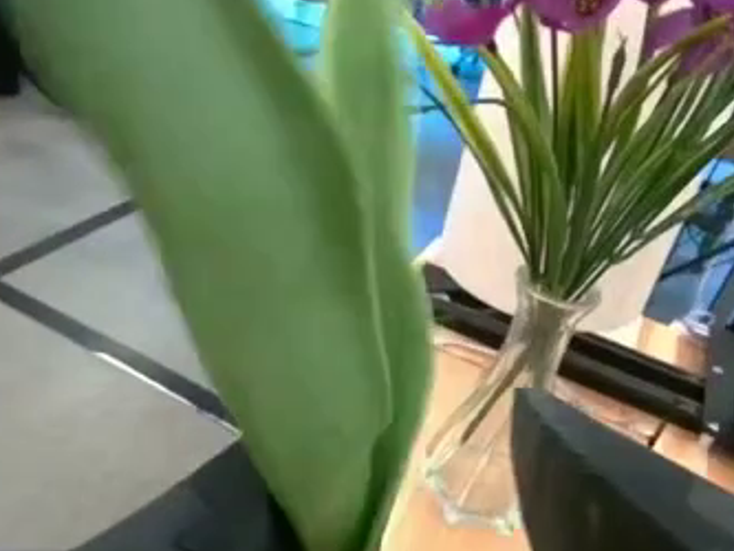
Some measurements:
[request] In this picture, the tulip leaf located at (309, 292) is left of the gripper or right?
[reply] Left
